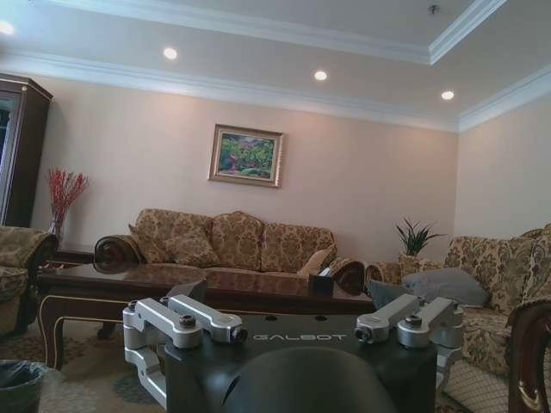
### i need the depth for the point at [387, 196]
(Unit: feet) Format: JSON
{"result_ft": 12.8}

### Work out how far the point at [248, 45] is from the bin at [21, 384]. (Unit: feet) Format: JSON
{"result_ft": 9.6}

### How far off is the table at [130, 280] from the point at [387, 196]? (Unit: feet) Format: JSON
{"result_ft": 10.2}

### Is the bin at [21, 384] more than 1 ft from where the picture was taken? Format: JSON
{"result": true}

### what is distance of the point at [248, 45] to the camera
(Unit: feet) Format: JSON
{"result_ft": 10.0}

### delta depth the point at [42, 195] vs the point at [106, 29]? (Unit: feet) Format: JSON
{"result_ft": 1.6}

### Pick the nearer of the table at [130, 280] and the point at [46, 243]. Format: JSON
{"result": "table at [130, 280]"}

